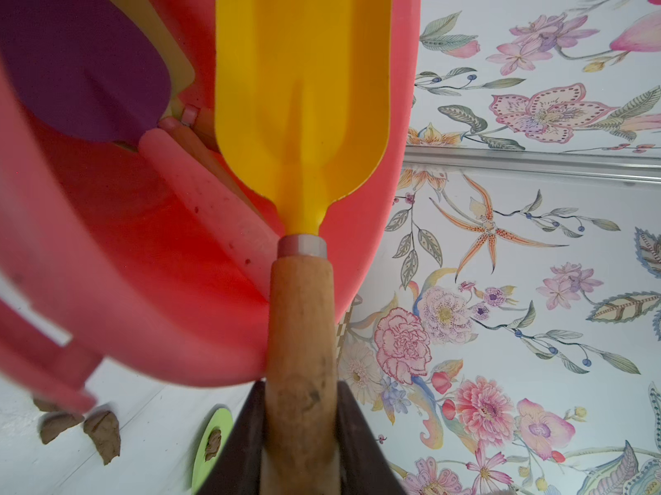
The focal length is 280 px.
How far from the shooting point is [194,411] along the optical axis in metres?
0.308

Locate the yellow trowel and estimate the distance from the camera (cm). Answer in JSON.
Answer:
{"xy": [302, 107], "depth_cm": 10.3}

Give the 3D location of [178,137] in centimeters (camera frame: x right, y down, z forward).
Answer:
(-8.2, -5.5, 13.9)

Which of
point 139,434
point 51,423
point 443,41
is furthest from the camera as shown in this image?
point 443,41

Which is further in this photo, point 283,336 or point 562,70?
point 562,70

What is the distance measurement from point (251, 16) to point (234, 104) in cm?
3.1

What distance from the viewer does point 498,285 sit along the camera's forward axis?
630mm

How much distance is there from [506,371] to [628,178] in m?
0.396

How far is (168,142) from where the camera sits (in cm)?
12.3

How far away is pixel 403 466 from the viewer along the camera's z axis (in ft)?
2.219

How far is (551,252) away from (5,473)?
79.0cm

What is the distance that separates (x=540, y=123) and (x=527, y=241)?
220 mm

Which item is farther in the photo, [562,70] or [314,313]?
[562,70]

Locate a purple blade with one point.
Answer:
(79, 72)

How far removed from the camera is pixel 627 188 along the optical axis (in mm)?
566

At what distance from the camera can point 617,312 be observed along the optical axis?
56.0 cm

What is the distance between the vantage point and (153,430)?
0.263m

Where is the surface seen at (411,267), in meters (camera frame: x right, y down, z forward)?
(0.190, 0.043, 0.697)

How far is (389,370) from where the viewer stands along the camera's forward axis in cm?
70.0
